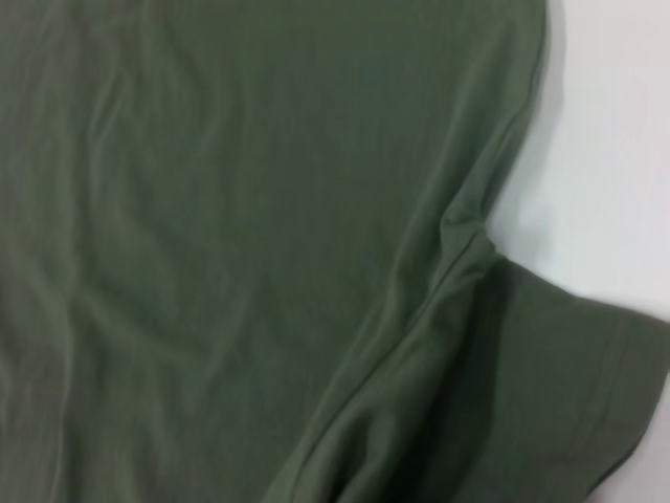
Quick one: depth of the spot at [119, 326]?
Around 31.6cm.
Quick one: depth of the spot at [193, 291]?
Around 30.3cm.
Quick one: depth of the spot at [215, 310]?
Around 29.4cm.
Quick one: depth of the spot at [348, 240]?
Around 27.5cm.
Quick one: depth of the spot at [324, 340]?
Around 26.3cm.
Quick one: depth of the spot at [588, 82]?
Around 25.3cm.
